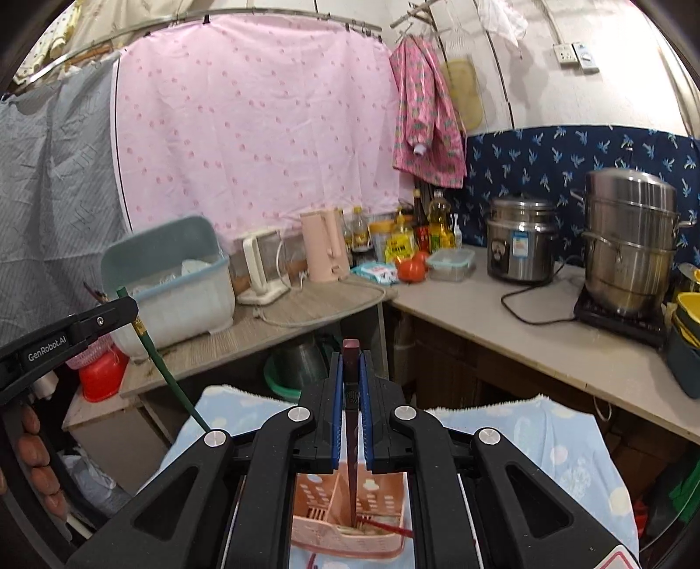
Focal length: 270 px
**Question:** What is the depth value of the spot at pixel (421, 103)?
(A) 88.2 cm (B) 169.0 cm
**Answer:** A

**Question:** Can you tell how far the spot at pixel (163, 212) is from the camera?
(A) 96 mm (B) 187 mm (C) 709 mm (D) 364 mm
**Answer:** C

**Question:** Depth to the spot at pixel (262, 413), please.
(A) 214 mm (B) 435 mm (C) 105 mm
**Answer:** B

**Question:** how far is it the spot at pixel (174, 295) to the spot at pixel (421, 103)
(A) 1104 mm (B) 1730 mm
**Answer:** A

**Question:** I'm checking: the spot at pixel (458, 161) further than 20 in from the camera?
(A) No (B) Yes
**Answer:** B

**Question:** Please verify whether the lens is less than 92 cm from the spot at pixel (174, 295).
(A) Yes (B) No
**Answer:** A

